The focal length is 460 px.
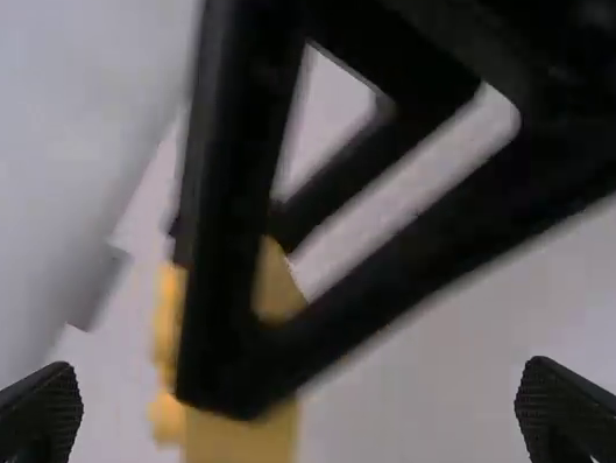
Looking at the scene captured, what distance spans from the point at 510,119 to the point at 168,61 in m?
0.287

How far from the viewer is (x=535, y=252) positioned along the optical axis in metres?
0.230

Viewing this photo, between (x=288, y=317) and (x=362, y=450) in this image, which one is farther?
(x=362, y=450)

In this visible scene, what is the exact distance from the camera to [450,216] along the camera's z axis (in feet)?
0.197

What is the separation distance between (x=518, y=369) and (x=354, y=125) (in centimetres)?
17.8

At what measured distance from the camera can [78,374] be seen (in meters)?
0.321

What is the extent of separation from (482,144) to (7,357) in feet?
1.197

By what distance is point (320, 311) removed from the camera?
64 mm

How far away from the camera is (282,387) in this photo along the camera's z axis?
0.064 metres

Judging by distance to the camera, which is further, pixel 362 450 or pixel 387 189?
pixel 387 189

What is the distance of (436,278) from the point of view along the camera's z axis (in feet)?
0.200

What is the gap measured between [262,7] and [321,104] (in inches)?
11.68

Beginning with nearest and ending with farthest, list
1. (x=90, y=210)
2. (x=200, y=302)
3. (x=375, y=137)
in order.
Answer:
1. (x=200, y=302)
2. (x=375, y=137)
3. (x=90, y=210)

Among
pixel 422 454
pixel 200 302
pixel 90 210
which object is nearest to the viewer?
pixel 200 302

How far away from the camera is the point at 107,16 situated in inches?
13.39

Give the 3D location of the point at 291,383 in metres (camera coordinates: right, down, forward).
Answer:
(-0.002, 0.021, 0.065)

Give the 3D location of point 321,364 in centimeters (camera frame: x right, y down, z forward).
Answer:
(0.2, 1.9, 6.5)

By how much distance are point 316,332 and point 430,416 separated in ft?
0.596

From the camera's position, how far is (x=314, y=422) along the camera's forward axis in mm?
240

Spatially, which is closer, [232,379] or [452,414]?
[232,379]

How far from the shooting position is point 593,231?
0.731 ft

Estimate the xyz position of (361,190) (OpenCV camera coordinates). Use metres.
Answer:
(0.012, -0.009, 0.103)

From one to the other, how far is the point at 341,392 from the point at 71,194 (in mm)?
256
